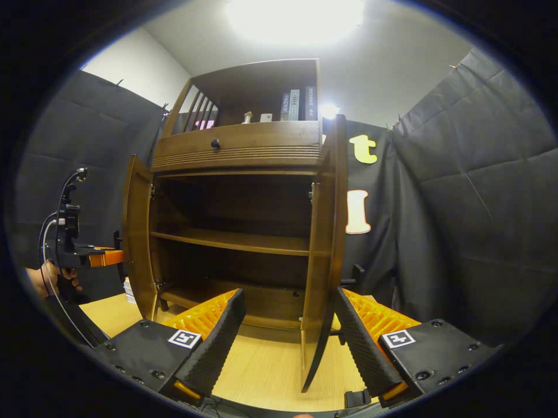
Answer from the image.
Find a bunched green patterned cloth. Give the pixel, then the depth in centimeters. I can't see the bunched green patterned cloth here.
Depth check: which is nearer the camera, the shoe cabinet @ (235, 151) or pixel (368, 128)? The shoe cabinet @ (235, 151).
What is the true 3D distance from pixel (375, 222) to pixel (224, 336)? 124.6 cm.
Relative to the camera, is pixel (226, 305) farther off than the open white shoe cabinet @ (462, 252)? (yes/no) The camera can't see the open white shoe cabinet from here.
